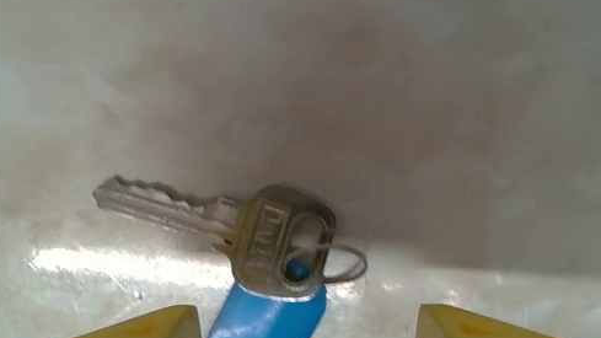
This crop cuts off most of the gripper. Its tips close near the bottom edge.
Ignoring left-right and up-down, how far ahead of the fingers along the tool axis is the small blue-tagged silver key @ (279, 239), in mm? Just the number. 17
How big is the sideways gap from the hand to the small blue-tagged silver key @ (279, 239), and which way, in mm? left 6
